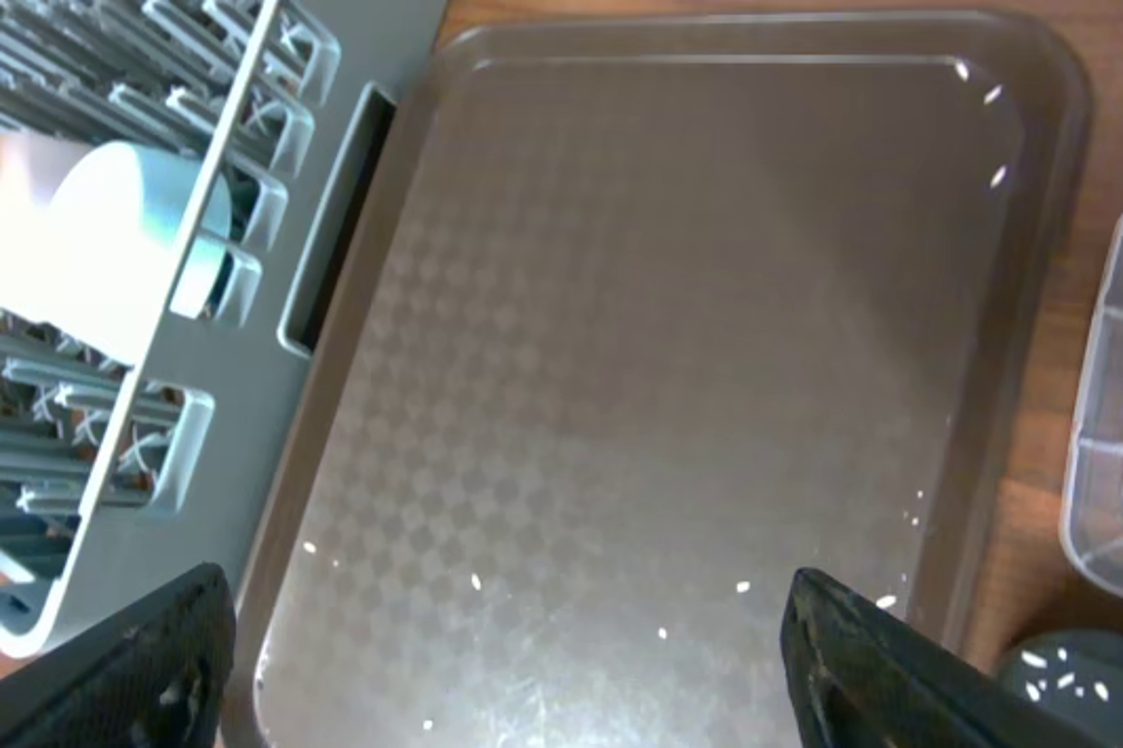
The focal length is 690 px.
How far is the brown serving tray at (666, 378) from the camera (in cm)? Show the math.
True size ≈ 30.1 cm
Opposite edges: (331, 311), (998, 477)
Apparent size = √((998 − 331)² + (477 − 311)²) = 687 px
Depth = focal length × true size ÷ apparent size = 690 × 30.1 ÷ 687 = 30.2 cm
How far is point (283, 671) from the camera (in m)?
0.346
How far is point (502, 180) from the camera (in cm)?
35.0
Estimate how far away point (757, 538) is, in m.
0.262
